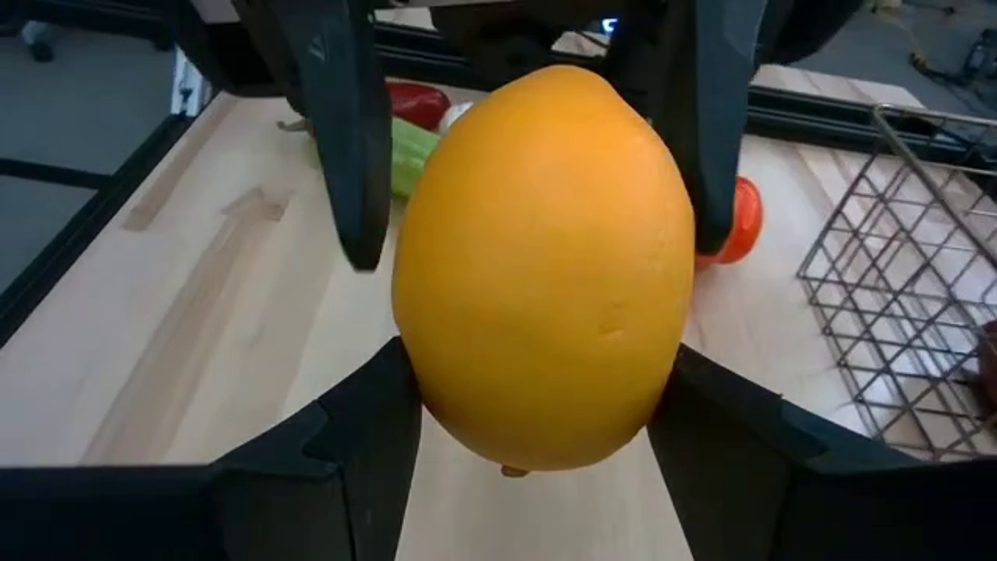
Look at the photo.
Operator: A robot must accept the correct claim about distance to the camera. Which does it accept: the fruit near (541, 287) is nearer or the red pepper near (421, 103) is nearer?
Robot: the fruit is nearer
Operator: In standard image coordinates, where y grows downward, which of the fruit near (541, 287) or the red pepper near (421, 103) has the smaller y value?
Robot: the red pepper
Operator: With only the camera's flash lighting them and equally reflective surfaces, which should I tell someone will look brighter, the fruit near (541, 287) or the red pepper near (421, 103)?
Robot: the fruit
